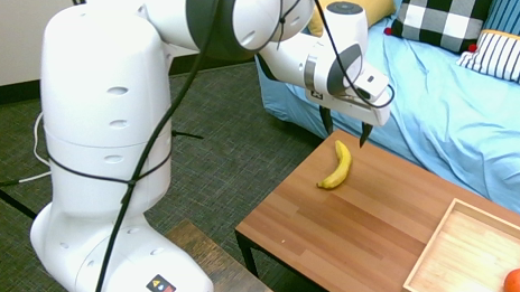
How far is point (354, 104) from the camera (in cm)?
98.5
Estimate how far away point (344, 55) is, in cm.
80.9
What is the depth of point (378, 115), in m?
0.965
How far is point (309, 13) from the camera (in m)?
0.614
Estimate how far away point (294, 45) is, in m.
0.829
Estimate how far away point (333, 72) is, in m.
0.800
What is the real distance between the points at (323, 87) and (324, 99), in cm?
20.4
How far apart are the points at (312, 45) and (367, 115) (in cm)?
23.0
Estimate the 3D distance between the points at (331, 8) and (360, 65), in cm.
11.9
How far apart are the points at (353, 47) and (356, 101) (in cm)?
16.7
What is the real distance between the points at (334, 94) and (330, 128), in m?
0.268
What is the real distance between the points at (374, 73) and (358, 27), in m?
0.134
